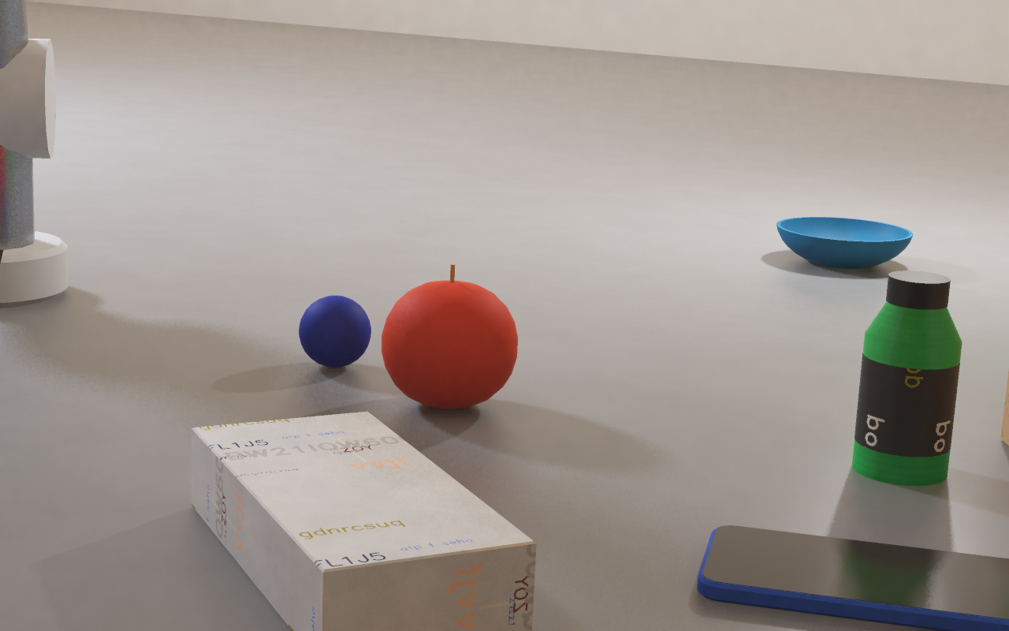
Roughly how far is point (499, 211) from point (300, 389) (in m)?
0.627

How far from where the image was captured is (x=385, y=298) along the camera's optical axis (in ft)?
3.814

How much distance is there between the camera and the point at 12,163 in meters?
1.091

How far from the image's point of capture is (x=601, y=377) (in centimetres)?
98.3

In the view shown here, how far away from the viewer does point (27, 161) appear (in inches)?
43.44

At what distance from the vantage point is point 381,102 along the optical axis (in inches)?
94.16

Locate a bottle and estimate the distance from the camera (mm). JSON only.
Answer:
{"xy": [908, 384], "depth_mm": 800}

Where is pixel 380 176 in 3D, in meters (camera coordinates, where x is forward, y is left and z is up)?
(1.712, 0.129, 0.145)

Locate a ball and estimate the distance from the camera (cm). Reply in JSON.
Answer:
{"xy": [335, 331], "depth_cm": 95.5}

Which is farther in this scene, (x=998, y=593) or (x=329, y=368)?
(x=329, y=368)

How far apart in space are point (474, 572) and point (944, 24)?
2.829 meters

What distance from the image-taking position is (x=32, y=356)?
3.198 feet

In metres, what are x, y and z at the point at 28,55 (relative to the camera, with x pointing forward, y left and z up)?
(1.074, 0.311, 0.170)

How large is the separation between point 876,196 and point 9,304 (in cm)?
96.5

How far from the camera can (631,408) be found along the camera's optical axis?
92.1 centimetres

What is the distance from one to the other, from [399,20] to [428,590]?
337.1cm

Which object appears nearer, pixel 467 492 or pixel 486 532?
pixel 486 532

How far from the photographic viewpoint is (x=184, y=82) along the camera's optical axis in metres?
2.554

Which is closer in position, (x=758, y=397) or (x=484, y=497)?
(x=484, y=497)
